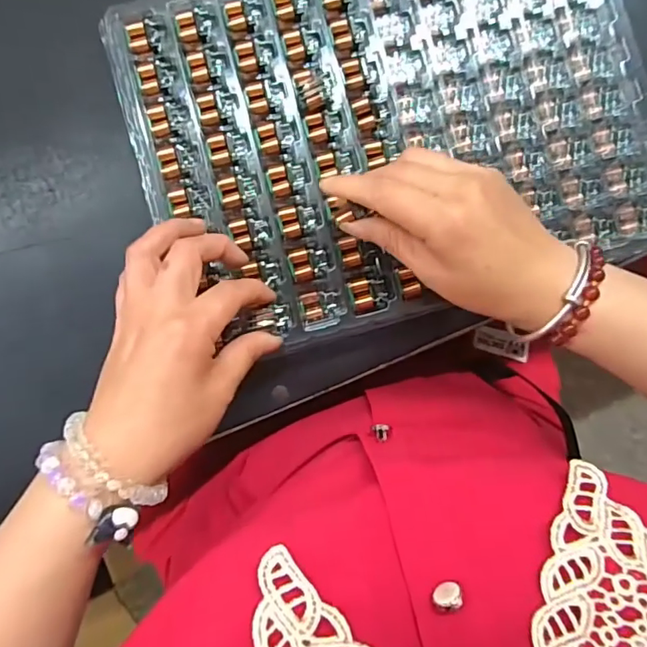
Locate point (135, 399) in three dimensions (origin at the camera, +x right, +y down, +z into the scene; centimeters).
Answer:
(-8.8, 3.4, 24.1)

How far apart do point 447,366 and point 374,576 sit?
277 millimetres

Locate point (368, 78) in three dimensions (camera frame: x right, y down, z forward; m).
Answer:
(0.029, -0.161, 0.308)

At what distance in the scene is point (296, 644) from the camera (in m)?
0.187

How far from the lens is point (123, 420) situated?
24.2cm

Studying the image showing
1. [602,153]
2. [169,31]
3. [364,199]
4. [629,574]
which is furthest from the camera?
[602,153]

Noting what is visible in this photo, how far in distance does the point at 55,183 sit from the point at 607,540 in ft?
1.171

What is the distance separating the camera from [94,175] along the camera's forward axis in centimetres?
32.9

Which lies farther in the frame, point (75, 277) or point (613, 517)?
point (75, 277)

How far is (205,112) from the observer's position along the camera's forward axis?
30.5 cm

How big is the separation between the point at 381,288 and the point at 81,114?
0.235 meters

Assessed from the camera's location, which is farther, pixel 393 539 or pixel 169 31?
pixel 169 31

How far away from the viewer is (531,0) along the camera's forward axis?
1.062 ft

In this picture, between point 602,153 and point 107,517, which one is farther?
point 602,153

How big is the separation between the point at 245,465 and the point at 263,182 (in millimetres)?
197

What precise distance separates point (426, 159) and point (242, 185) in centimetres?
11.7

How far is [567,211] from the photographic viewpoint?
0.334 meters

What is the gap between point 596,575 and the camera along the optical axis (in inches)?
7.60

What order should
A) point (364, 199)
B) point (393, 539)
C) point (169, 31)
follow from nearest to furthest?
point (393, 539) < point (364, 199) < point (169, 31)

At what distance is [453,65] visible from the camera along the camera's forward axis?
1.062ft

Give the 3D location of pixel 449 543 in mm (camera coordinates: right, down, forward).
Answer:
(50, 85, 215)

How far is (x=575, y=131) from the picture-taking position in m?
0.332

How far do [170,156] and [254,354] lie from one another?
13.6 cm
